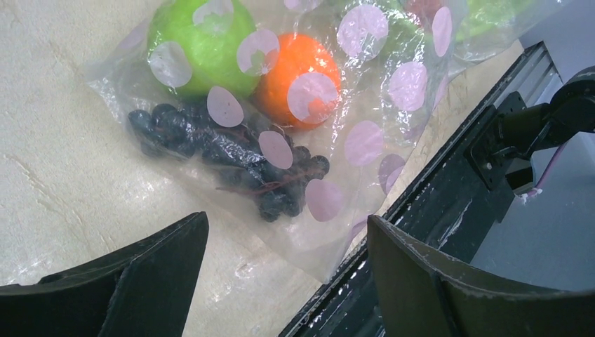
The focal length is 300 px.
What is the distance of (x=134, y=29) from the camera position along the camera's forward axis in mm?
228

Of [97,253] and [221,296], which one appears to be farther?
[221,296]

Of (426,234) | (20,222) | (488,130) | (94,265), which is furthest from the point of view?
(488,130)

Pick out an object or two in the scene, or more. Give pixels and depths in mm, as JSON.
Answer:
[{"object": "green apple", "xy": [199, 45], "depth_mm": 175}]

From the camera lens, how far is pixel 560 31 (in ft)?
1.864

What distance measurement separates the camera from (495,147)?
422 millimetres

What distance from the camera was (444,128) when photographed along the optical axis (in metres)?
0.405

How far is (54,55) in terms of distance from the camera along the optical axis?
204 mm

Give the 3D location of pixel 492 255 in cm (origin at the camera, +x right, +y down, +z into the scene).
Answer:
(25.3, 11.3, 39.6)

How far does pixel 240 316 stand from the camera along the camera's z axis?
23.6cm

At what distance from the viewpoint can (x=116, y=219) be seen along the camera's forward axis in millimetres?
206

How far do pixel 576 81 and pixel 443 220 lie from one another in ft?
0.742

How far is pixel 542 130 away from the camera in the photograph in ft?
1.271

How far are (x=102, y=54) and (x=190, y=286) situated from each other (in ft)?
0.624

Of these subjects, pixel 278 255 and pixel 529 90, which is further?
pixel 529 90

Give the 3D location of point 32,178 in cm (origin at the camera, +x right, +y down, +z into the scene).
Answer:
(-16.9, 0.6, 18.8)

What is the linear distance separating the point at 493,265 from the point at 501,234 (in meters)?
0.047

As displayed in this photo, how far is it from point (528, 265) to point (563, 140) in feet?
0.611
